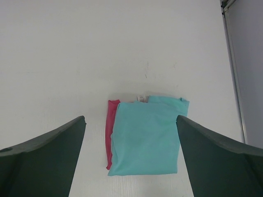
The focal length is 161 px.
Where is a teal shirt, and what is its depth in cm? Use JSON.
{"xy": [146, 137], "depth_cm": 40.7}
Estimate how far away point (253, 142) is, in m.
0.54
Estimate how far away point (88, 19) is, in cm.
53.0
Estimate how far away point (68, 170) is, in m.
0.11
